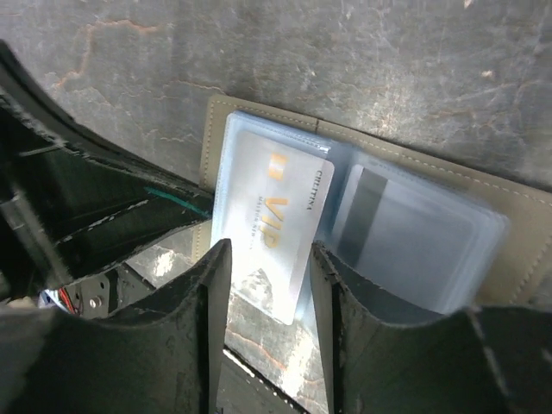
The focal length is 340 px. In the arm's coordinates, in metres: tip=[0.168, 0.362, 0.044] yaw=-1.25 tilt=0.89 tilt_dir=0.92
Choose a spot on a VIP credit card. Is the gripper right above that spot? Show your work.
VIP credit card: at (274, 194)
Where the gripper would land: (285, 241)
Error right in the image ≈ -0.005 m
Error up in the image ≈ 0.022 m
Image right, in the arm's axes = (cos(yaw), sin(yaw)) = (cos(-1.25), sin(-1.25)) = (0.315, -0.949)
Image up, in the arm's axes = (-sin(yaw), cos(yaw)) = (0.949, 0.315)
Move = error right × image right + error up × image up = -0.005 × (0.315, -0.949) + 0.022 × (0.949, 0.315) = (0.019, 0.012) m
Target = tip + move = (0.168, 0.362) + (0.019, 0.012) = (0.187, 0.374) m
Distance to move = √(0.019² + 0.012²) = 0.022 m
Lined up (within 0.02 m)? 0.022 ≥ 0.02, so no
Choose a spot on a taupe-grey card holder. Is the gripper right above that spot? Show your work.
Taupe-grey card holder: at (522, 263)
Where the gripper would land: (285, 241)
Error right in the image ≈ 0.093 m
Error up in the image ≈ 0.000 m
Image right, in the arm's axes = (cos(yaw), sin(yaw)) = (cos(-1.25), sin(-1.25)) = (0.315, -0.949)
Image up, in the arm's axes = (-sin(yaw), cos(yaw)) = (0.949, 0.315)
Move = error right × image right + error up × image up = 0.093 × (0.315, -0.949) + 0.000 × (0.949, 0.315) = (0.029, -0.088) m
Target = tip + move = (0.168, 0.362) + (0.029, -0.088) = (0.197, 0.274) m
Distance to move = √(0.029² + (-0.088)²) = 0.093 m
Lined up (within 0.02 m)? 0.093 ≥ 0.02, so no
